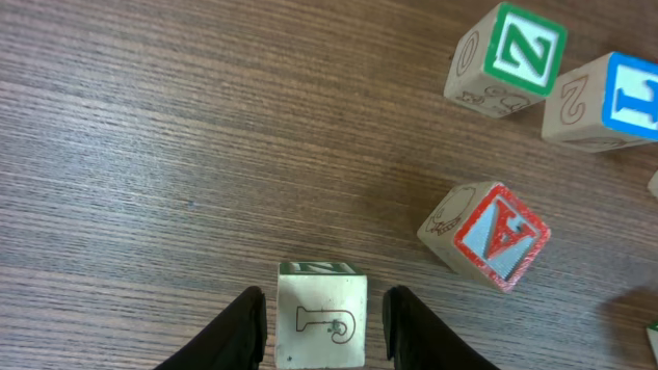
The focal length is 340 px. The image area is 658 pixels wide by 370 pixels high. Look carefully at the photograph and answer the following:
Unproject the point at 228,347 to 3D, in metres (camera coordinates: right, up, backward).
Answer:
(-0.019, -0.031, -0.063)

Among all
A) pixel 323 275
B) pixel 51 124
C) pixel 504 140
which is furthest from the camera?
pixel 504 140

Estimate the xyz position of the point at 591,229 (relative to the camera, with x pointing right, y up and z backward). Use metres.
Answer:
(0.127, -0.021, -0.161)

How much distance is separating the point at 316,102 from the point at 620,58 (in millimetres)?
124

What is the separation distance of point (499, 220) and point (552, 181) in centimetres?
6.3

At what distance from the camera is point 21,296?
12.7 cm

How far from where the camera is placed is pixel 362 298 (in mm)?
113

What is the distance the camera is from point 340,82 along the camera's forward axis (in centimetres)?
14.9

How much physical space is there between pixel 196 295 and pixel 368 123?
0.101 metres

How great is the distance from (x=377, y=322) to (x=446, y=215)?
0.178 ft

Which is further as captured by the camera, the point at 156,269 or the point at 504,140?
the point at 504,140

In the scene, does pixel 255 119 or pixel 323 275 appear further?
pixel 255 119

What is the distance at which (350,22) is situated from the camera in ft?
0.498

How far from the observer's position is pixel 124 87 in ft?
0.448

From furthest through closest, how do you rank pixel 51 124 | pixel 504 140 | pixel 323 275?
pixel 504 140 → pixel 51 124 → pixel 323 275

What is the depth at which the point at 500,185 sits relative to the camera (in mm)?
120

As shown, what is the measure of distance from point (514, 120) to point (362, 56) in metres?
0.078

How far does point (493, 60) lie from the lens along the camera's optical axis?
0.124 metres

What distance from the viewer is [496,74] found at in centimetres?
12.4

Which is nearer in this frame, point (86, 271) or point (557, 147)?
point (86, 271)

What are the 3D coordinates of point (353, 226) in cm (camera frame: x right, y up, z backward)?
(1.1, -1.8, -14.6)

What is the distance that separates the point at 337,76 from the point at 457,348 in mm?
119

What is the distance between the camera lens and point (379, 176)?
0.148 m
